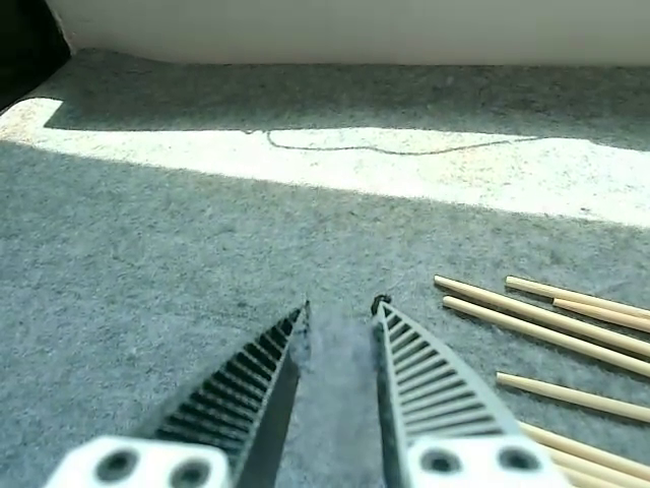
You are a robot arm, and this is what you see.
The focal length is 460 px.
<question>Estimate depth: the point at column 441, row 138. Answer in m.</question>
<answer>0.347m</answer>
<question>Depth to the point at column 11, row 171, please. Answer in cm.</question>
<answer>39.1cm</answer>
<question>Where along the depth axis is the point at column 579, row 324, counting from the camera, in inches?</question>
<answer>8.6in</answer>
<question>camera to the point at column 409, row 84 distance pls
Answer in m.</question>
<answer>0.408m</answer>
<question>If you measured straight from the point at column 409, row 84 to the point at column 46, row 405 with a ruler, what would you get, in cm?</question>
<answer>35.7cm</answer>
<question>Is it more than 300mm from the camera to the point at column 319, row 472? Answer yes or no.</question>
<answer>no</answer>
